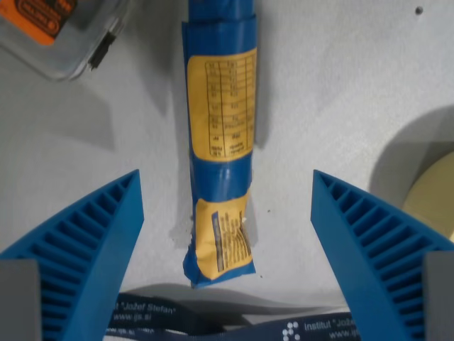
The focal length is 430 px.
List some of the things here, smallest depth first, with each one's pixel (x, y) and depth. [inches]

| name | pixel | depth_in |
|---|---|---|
| blue cylindrical package | [220, 36] | 7.0 |
| clear plastic box | [84, 40] | 7.4 |
| beige round object | [430, 200] | 8.9 |
| dark blue lanyard | [135, 317] | 10.3 |

